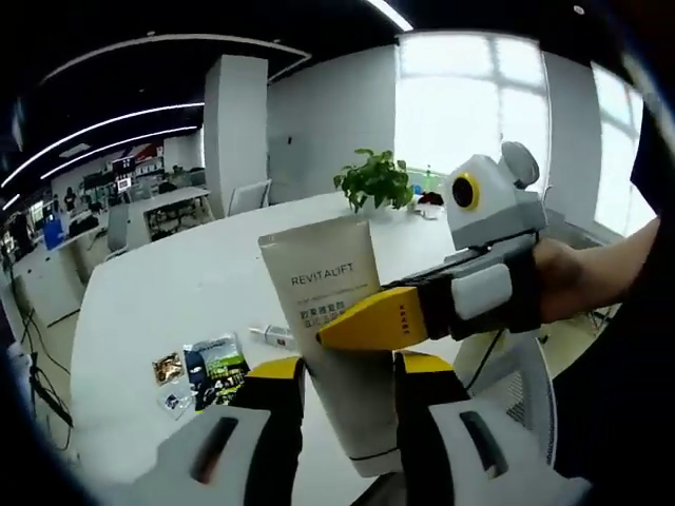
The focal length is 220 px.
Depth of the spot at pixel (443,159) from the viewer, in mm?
approximately 2113 millimeters
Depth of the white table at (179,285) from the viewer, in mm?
approximately 517 millimeters
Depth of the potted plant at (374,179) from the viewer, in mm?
approximately 961 millimeters
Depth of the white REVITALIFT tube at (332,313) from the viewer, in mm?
approximately 97 millimeters
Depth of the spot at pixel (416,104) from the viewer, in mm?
approximately 2042 millimeters
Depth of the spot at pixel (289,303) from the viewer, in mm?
approximately 95 millimeters
